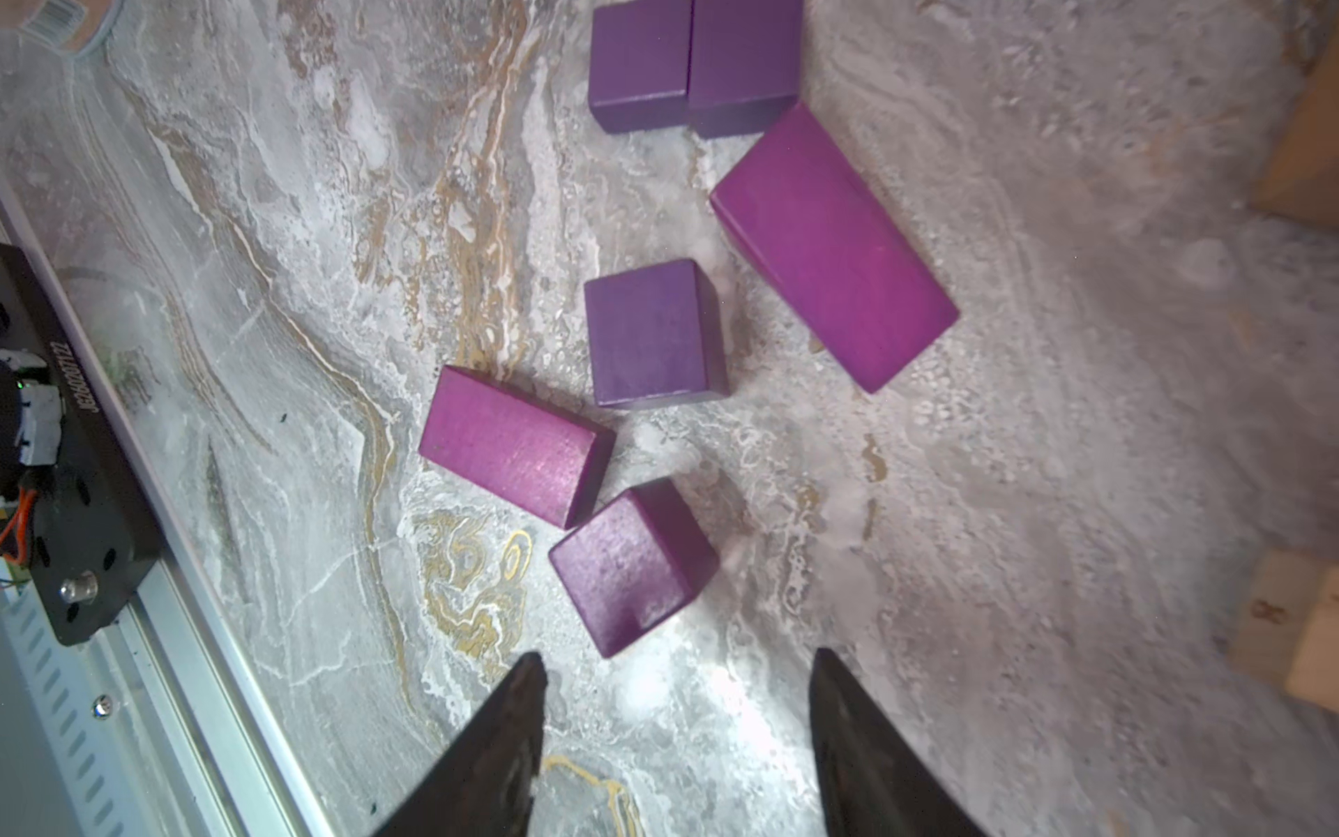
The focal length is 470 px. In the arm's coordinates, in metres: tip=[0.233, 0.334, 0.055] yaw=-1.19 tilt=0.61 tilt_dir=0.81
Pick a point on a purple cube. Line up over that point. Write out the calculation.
Purple cube: at (631, 564)
Where the gripper would land: (714, 610)
Gap right in the picture ~ -0.014 m
Gap up in the picture ~ 0.018 m
Picture right, in the arm's axes = (cos(yaw), sin(yaw)) = (cos(-1.19), sin(-1.19)) = (0.372, -0.928)
Picture up, in the arm's axes = (-sin(yaw), cos(yaw)) = (0.928, 0.372)
Move = gap right * picture right + gap up * picture up = -0.014 * (0.372, -0.928) + 0.018 * (0.928, 0.372) = (0.011, 0.020) m
New position = tip + move = (0.233, 0.334) + (0.011, 0.020) = (0.244, 0.354) m
Distance to move = sqrt(0.011**2 + 0.020**2) = 0.023 m
Lined up already (within 0.02 m)? 0.023 >= 0.02, so no
